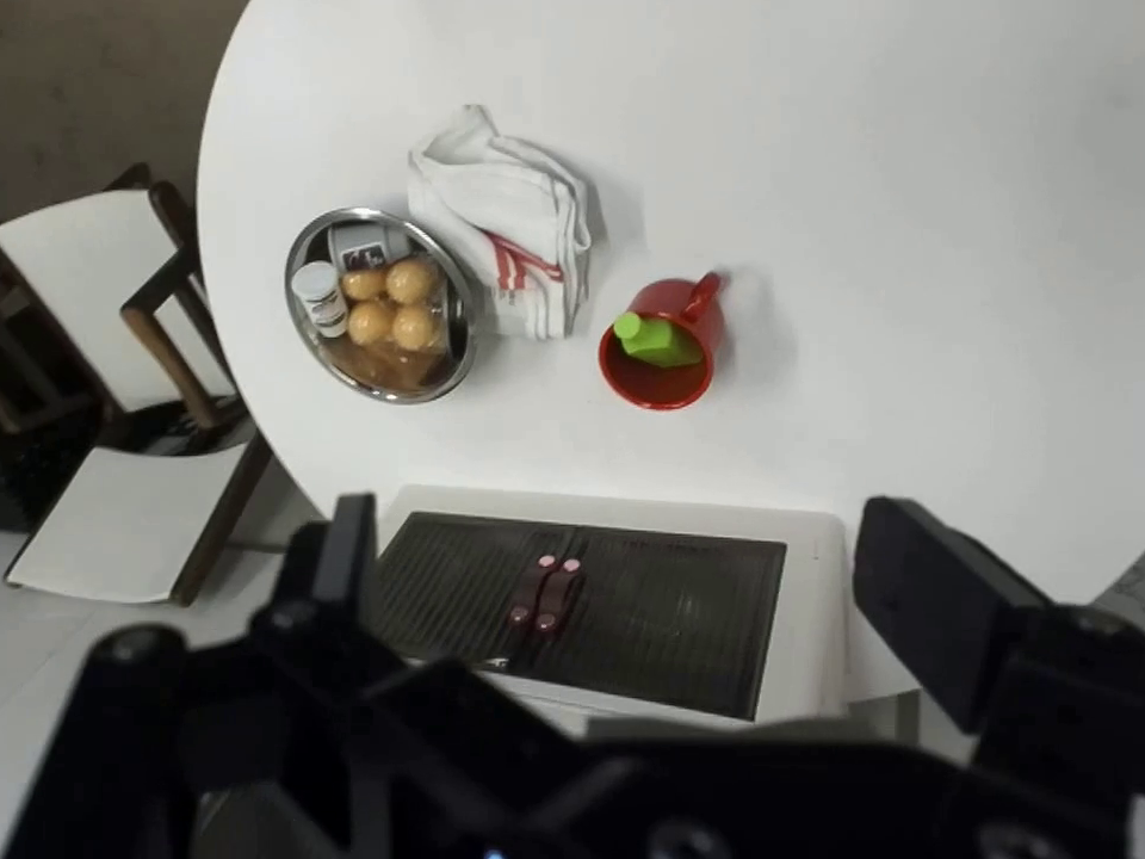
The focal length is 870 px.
The real-world width of the white cloth at (519, 202) is close to 124 millimeters.
Tip to tip, the white cloth at (519, 202) measures about 194 millimeters.
The z-distance from the camera to the white cloth at (519, 202) is 715 millimeters.
In camera coordinates, the green bottle at (662, 340) has a depth of 711 millimeters.
Relative to the camera, the table at (877, 240) sits at a depth of 679 millimeters.
